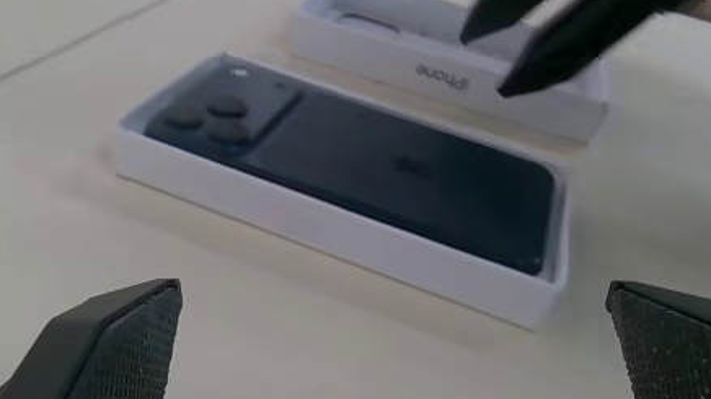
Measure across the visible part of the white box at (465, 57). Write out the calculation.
Real size ~ 18.2 cm
Edges: (302, 7), (607, 101)
Apparent size = sqrt((607 - 302)**2 + (101 - 7)**2) = 319 px
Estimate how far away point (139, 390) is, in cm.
8.4
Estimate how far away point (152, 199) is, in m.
0.247
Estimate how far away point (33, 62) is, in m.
0.309
